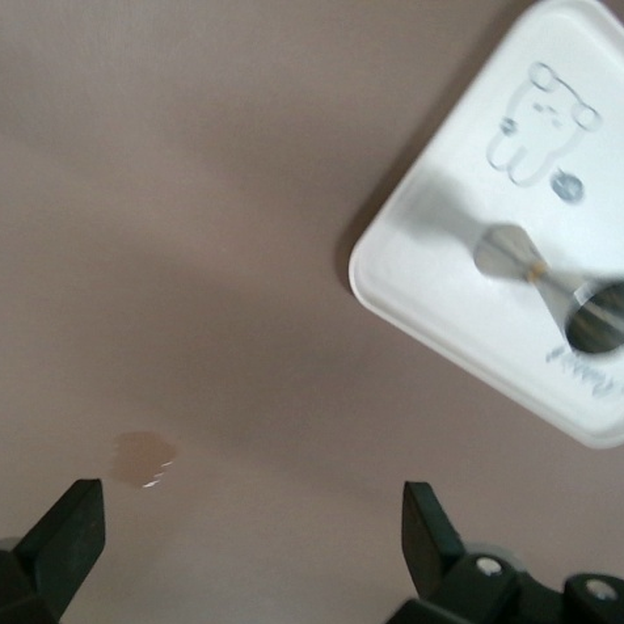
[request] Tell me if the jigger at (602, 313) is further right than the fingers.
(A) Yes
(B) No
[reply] A
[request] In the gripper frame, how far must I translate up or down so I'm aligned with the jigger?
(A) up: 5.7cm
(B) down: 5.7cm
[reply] A
